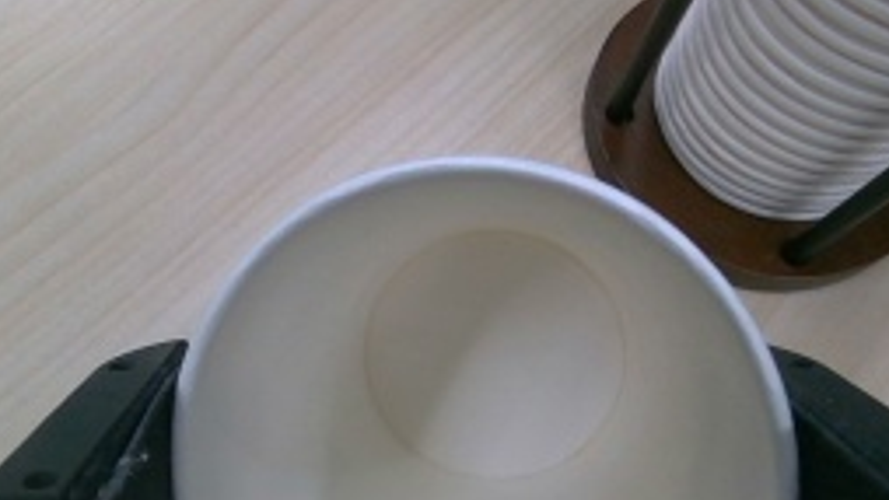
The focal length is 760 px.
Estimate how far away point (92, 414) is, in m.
0.076
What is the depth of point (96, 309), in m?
0.211
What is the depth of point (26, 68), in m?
0.233
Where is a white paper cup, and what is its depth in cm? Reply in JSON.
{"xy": [488, 449], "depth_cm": 11.4}
